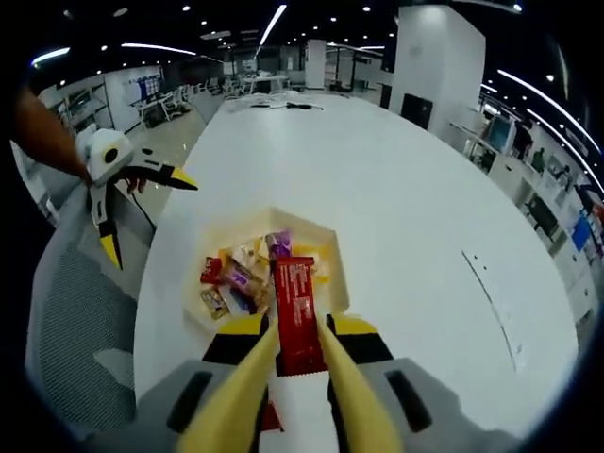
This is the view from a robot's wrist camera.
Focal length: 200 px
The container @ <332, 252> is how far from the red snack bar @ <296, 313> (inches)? 6 in
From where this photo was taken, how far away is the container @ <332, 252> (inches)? 10 in
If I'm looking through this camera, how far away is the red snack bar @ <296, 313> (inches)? 5 in
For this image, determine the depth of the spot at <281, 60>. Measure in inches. 169 in
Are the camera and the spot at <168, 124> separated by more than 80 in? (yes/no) Yes
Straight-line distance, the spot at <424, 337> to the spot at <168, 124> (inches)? 231 in
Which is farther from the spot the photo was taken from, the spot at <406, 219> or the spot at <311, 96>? The spot at <311, 96>
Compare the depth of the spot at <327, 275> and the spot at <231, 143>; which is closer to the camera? The spot at <327, 275>
